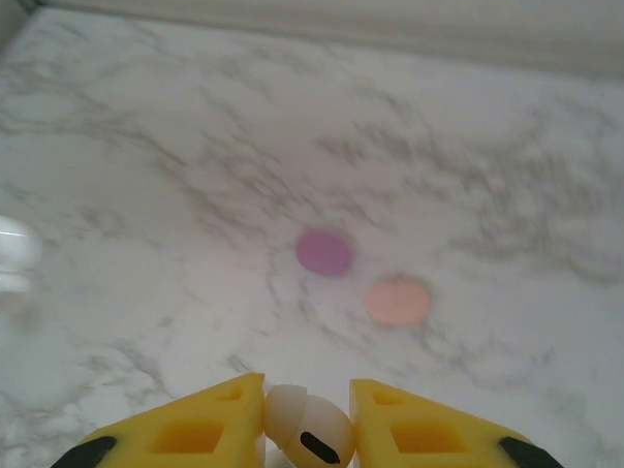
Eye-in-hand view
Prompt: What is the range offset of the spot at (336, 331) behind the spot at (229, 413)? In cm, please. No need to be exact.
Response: That's about 33 centimeters.

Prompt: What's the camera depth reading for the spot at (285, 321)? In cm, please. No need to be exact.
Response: Somewhere near 41 centimeters.

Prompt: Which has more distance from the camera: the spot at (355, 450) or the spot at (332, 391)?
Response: It's the spot at (332, 391).

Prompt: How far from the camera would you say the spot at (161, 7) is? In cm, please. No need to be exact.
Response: Around 65 centimeters.

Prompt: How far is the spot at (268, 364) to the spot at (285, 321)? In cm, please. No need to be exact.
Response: About 5 centimeters apart.

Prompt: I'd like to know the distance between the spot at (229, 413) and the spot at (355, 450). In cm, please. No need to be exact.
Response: Close to 3 centimeters.

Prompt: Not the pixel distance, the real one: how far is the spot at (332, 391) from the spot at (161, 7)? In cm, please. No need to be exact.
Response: Around 63 centimeters.

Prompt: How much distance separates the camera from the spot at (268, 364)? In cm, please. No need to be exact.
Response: 40 centimeters.

